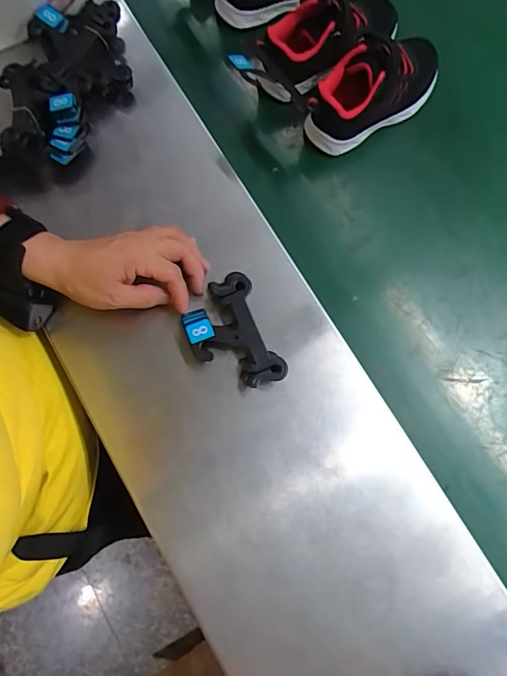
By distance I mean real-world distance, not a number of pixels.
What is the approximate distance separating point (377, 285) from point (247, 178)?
0.185 m

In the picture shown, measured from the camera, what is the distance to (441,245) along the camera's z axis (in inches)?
18.42

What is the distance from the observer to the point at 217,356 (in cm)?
42.0

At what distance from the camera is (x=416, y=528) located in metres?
0.397

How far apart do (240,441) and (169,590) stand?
0.784m

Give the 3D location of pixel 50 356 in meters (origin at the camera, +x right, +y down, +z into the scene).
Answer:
(-0.193, 0.017, 0.421)

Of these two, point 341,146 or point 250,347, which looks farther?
point 341,146

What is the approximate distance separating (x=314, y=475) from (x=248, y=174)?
1.066 ft

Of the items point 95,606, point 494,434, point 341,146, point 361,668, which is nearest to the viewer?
point 361,668

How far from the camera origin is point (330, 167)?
1.632 feet

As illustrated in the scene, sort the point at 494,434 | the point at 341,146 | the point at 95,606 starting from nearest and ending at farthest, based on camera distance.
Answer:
the point at 494,434 < the point at 341,146 < the point at 95,606

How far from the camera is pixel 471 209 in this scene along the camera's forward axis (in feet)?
1.546

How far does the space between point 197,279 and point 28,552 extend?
0.284m

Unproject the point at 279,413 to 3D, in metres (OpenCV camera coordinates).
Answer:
(0.024, 0.070, 0.413)

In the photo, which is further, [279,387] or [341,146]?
[341,146]

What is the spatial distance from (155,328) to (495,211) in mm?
379

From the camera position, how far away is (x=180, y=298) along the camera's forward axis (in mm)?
409

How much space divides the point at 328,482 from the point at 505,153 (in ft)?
1.326

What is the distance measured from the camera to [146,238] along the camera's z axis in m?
0.390

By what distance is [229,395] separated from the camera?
1.365 ft

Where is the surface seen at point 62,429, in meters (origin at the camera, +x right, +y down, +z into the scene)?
(-0.177, 0.085, 0.410)

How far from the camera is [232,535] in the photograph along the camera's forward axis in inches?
14.98

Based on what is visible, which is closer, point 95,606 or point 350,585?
point 350,585
